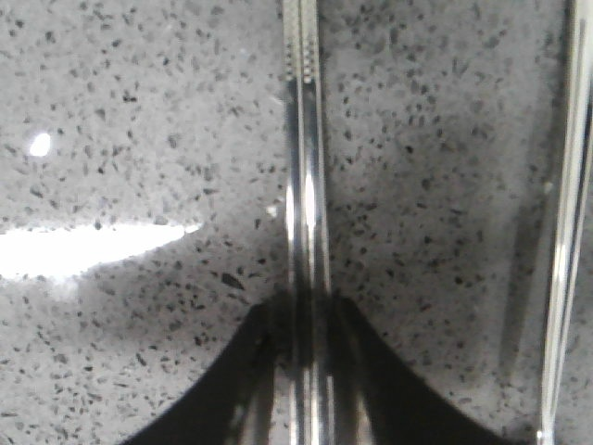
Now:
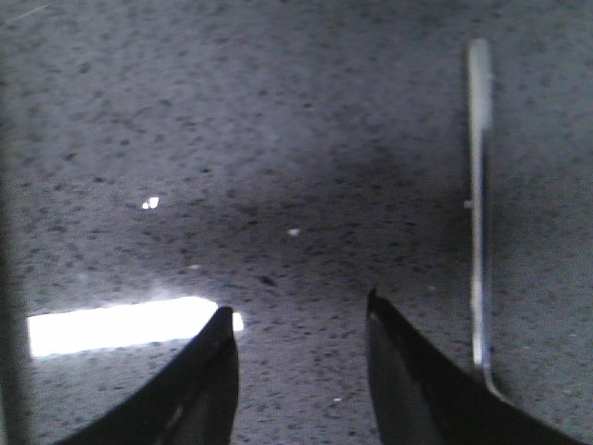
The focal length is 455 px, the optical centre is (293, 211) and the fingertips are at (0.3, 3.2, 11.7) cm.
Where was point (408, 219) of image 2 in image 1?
[454, 203]
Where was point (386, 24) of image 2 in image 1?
out of view
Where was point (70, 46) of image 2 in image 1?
out of view
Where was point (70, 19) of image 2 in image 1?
out of view
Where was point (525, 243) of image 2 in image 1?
out of view
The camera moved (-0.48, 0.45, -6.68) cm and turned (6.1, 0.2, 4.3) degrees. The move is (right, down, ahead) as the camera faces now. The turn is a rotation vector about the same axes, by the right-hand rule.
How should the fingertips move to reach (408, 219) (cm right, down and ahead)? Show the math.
In image 1: (454, 203)
Lens distortion: small
Corrected for the turn = (454, 203) rotated by (-6.1, -0.2, -4.3) degrees = (453, 239)
Shift in x = 453 - 408 = 45 px
Pixels from centre = 453 - 293 = 160 px
Depth = (focal length * move right - pixels from centre * move ahead) / shift = (455 * (-0.48) - 160 * (-6.68)) / 45 = (-218.4 - (-1068.8)) / 45 = 850.4 / 45 = 18.9 cm
Right of the camera = (x - centre x) * depth / focal length = (408 - 293) * 18.9 / 455 = 4.8 cm
Down from the camera = (y - centre y) * depth / focal length = (219 - 211) * 18.9 / 455 = 0.3 cm
Offset = (right, down, depth) - fingertips = (4.8, 0.3, 18.9) - (0.3, 3.2, 11.7) = (4.5, -2.9, 7.2) cm
Would closing now pinch that exact spot? no
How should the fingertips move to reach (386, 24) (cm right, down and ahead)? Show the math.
In image 1: out of view, so can't triangulate
Depth: about 18.3 cm
Right of the camera = (x - centre x) * depth / focal length = (386 - 293) * 18.3 / 455 = 3.7 cm
Down from the camera = (y - centre y) * depth / focal length = (24 - 211) * 18.3 / 455 = -7.5 cm
Offset = (right, down, depth) - fingertips = (3.7, -7.5, 18.3) - (0.3, 3.2, 11.7) = (3.4, -10.7, 6.6) cm
Would closing now pinch that exact spot? no
